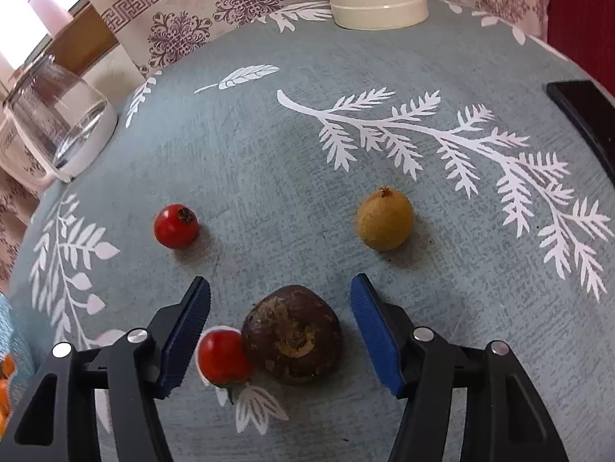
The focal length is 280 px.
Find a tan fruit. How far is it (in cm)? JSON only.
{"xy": [384, 219], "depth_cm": 11.5}
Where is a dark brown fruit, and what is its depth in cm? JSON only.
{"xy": [293, 334], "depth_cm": 10.1}
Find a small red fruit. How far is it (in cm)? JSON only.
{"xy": [222, 357], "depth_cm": 10.6}
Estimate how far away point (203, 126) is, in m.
0.25
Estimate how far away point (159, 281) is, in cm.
17.1
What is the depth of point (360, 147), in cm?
16.5
